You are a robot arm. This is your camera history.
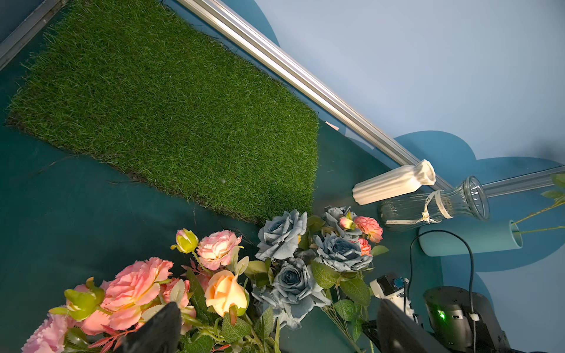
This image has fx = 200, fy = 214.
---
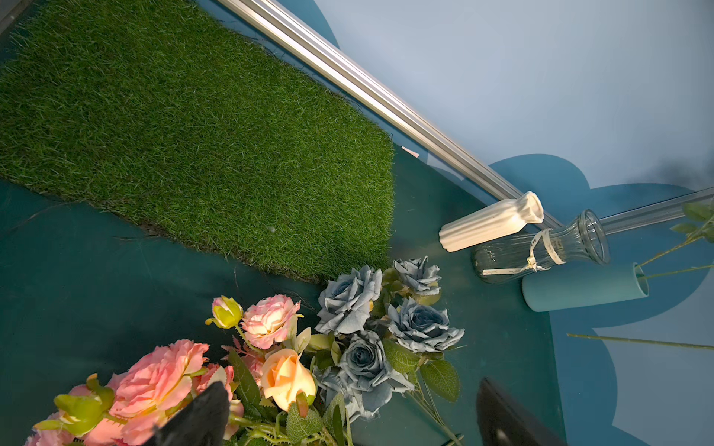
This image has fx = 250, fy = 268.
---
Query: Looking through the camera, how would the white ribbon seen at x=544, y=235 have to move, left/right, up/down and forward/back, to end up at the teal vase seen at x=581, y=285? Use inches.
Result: right by 5.9; down by 4.1; forward by 3.4
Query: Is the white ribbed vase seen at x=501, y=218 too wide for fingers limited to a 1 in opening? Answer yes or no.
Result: yes
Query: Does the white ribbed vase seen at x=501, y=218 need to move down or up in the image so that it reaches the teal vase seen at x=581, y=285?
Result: down
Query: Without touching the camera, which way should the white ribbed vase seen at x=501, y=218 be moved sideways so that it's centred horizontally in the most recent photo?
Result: left
